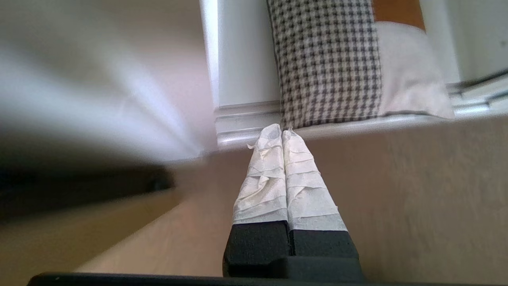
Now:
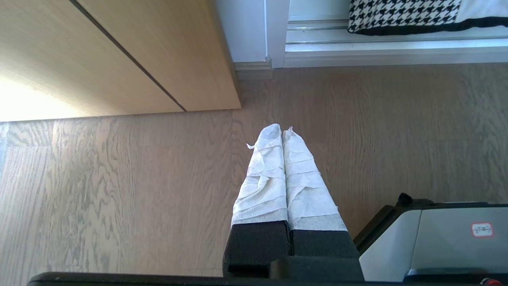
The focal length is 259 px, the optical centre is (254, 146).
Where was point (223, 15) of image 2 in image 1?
[147, 150]
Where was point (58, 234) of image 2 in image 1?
out of view
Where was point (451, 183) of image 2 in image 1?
[382, 245]
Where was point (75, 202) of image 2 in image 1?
out of view
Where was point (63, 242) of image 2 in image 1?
out of view
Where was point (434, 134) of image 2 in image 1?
[365, 201]
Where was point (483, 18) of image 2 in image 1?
[396, 111]
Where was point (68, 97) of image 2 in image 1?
out of view
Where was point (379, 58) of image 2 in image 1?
[312, 135]
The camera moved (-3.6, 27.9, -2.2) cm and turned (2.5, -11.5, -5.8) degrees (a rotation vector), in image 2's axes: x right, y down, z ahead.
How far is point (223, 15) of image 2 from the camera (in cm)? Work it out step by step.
In image 1: (147, 150)
Lens distortion: small
Corrected for the turn = (147, 150) rotated by (-2.5, 11.5, 5.8) degrees = (203, 153)
Parallax in y = 153 - 15 = 138 px
Pixels from centre = 153 - 146 = 7 px
Depth = (focal length × move down - pixels from centre × move ahead) / parallax = (259 × 27.9 - 7 × (-2.2)) / 138 = (7226.1 - (-15.4)) / 138 = 7241.5 / 138 = 52.5 cm
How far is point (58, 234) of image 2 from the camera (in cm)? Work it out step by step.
In image 1: out of view, so can't triangulate
Estimated depth ≈ 71.4 cm
